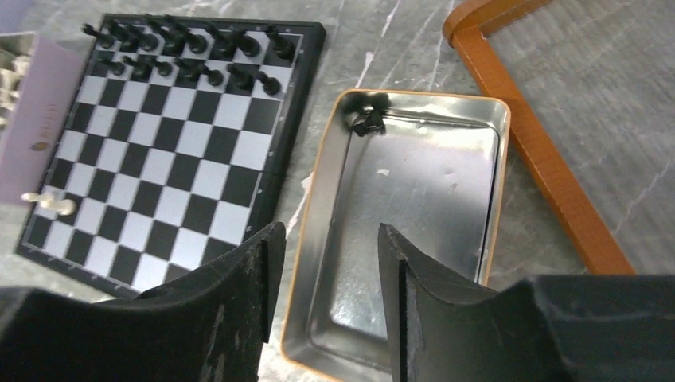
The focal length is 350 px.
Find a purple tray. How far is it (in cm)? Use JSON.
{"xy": [40, 111], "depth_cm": 37.6}
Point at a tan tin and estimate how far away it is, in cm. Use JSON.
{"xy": [430, 207], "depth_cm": 25.8}
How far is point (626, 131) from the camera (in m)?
0.23
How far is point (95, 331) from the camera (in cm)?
4.2
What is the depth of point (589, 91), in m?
0.24
